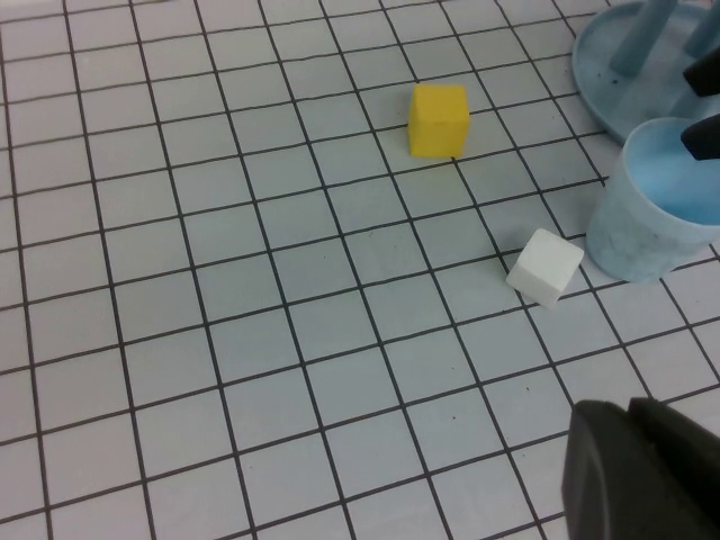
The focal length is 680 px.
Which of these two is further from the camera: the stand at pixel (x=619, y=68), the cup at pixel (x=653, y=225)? the stand
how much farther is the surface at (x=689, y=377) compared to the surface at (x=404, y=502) approx. 6 cm
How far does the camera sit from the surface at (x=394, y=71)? approx. 56 cm
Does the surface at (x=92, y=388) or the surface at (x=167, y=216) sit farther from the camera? the surface at (x=167, y=216)
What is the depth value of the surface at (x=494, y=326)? approx. 44 cm
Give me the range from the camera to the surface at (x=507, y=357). approx. 43 cm
